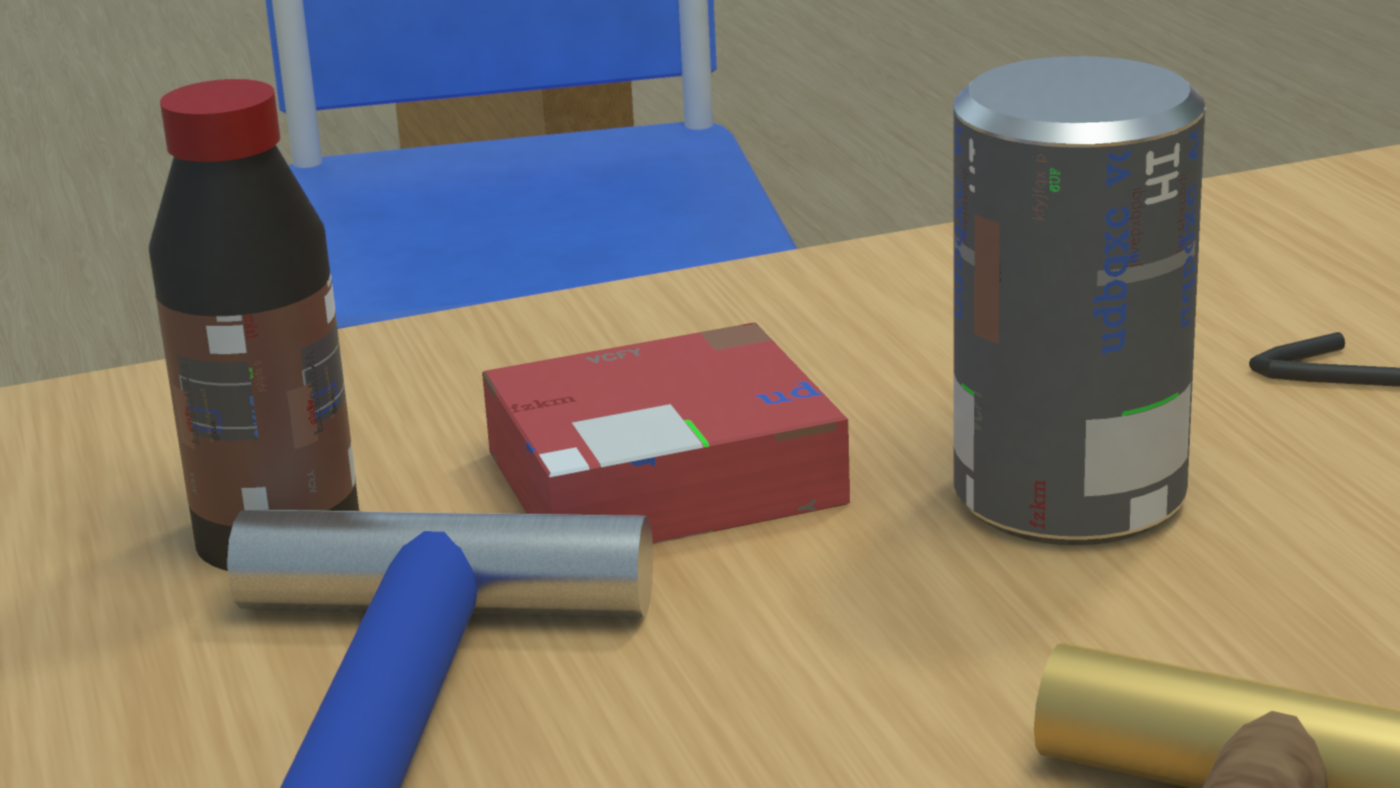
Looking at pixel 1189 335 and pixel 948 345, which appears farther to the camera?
pixel 948 345

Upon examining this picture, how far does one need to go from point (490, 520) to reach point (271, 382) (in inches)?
2.79

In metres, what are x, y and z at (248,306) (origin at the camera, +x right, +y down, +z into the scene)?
(-0.119, -0.023, 0.617)

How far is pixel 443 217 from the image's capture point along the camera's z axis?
2080 millimetres

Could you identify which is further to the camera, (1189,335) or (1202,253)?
(1202,253)

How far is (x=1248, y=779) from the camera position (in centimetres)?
49.6

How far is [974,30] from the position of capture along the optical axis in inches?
162.80

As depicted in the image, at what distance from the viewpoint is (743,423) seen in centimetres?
65.9

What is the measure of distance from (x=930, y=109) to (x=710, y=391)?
3.122m

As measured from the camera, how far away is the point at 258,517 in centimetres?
62.5

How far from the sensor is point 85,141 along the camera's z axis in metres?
3.800

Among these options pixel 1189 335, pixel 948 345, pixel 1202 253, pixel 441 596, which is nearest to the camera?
pixel 441 596

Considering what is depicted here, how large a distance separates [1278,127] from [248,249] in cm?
316.3

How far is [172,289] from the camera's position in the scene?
0.620 m

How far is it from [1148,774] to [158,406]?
36.5 cm

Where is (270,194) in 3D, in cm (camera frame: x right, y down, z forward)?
(-11.3, -5.3, 61.6)

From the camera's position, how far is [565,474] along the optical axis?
0.637 meters
